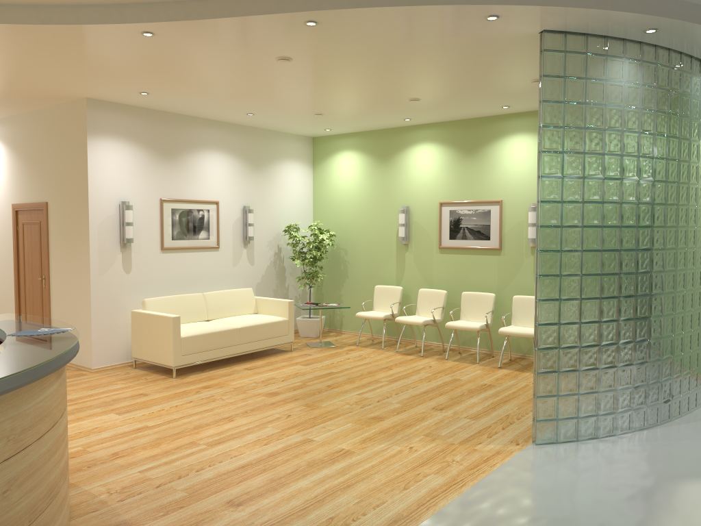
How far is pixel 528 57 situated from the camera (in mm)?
5562

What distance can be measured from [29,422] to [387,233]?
714 centimetres

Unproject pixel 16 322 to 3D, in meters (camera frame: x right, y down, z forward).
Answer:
(-2.30, 0.41, 4.18)

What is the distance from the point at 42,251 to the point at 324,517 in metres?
6.20

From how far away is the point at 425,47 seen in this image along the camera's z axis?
527 centimetres

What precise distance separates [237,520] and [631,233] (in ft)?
12.7

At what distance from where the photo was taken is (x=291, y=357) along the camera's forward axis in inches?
331

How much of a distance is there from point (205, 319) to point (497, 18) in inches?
218

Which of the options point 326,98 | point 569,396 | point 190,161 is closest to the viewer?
point 569,396

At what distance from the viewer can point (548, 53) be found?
4.83 meters

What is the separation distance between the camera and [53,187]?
791 cm

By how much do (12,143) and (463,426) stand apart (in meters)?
7.29

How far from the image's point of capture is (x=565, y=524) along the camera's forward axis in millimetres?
3674

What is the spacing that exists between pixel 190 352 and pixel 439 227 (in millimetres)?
4008

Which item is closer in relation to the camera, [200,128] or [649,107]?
[649,107]

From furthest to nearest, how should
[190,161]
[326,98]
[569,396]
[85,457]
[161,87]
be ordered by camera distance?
[190,161] > [326,98] > [161,87] > [569,396] > [85,457]

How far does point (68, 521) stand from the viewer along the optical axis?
11.8 feet

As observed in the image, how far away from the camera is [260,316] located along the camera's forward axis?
8.72 meters

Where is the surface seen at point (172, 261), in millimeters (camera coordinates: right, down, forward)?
(-2455, -14, 8358)

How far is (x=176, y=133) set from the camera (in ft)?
27.3

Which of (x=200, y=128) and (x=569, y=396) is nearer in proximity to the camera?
(x=569, y=396)

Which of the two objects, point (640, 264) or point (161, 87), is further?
point (161, 87)

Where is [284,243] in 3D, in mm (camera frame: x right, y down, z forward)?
(-1096, -324, 10076)
